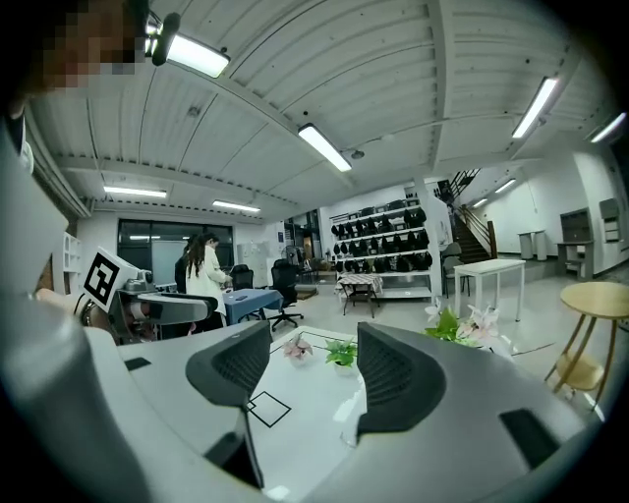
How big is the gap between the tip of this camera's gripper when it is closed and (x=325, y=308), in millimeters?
3224

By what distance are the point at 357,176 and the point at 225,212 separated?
414.3cm

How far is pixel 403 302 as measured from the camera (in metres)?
2.688

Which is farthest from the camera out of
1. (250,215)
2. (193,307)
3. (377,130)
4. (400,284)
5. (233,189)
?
(250,215)

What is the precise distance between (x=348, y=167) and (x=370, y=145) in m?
0.600

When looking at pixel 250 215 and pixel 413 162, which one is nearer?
pixel 413 162

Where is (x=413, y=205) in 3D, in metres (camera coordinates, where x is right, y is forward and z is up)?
(2.027, 2.599, 0.878)

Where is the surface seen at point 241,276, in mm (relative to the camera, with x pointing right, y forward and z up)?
(-1583, 3069, -606)

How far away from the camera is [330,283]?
4569 mm

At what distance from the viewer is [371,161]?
8.682ft

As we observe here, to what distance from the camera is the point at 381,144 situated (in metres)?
2.132

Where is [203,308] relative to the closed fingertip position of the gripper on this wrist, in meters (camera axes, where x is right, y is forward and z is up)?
(-0.137, 0.056, -0.026)

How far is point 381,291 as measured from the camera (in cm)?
268.8

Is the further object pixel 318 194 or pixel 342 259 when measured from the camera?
pixel 318 194

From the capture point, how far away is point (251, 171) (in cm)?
258.1

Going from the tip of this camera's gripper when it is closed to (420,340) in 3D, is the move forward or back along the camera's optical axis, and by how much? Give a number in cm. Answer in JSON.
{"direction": "back", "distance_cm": 6.2}

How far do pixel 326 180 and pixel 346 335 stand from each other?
3.411 meters

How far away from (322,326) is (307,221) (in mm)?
4222

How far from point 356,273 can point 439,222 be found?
11.895ft

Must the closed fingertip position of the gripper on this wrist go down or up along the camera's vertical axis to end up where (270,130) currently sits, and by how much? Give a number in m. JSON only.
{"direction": "up", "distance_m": 1.694}

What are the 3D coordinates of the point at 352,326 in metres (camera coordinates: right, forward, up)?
(0.617, 2.122, -1.211)

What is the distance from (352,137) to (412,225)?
195.1cm

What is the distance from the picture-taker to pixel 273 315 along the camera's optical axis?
279.4cm

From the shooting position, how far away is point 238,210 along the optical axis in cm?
440.8

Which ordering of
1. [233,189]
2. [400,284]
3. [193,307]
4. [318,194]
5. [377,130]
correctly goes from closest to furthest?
1. [193,307]
2. [377,130]
3. [233,189]
4. [400,284]
5. [318,194]

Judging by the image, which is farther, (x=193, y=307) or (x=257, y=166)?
(x=257, y=166)

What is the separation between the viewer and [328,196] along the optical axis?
4.094m
